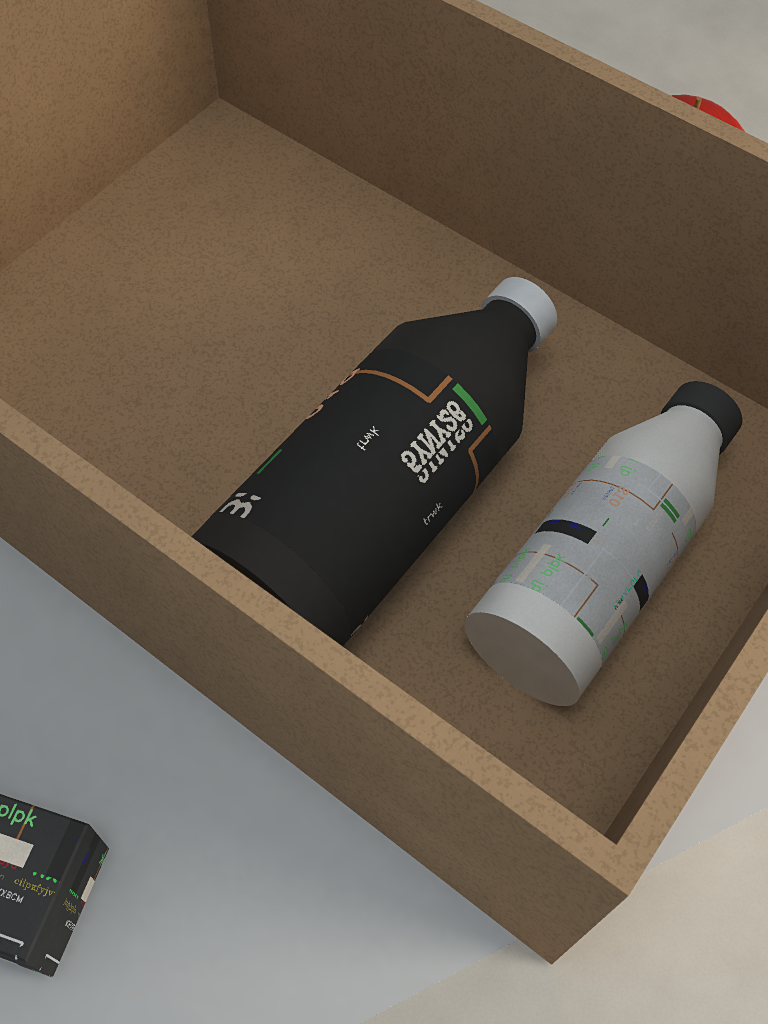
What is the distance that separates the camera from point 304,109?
542 mm

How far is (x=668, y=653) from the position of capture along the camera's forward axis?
428 mm

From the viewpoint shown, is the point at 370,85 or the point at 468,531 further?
the point at 370,85

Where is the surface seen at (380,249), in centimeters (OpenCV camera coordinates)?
(-0.2, -12.6, 52.9)

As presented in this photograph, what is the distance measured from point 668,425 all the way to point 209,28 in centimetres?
30.6

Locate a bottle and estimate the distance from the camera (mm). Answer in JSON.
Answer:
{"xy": [604, 548], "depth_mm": 394}

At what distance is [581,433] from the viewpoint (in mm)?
478

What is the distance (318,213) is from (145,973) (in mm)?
349

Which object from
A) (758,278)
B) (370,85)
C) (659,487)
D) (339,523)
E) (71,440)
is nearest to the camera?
(339,523)

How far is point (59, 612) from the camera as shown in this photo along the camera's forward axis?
0.433 m

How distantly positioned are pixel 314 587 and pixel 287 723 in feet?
0.151

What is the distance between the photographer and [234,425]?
476 millimetres

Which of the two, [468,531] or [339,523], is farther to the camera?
[468,531]

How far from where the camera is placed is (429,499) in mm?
400

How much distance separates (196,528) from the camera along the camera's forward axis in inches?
17.73

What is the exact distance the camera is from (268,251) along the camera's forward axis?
0.526 metres

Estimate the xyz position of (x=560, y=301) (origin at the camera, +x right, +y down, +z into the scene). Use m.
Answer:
(0.083, -0.099, 0.515)

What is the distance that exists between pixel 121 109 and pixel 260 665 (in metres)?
0.316
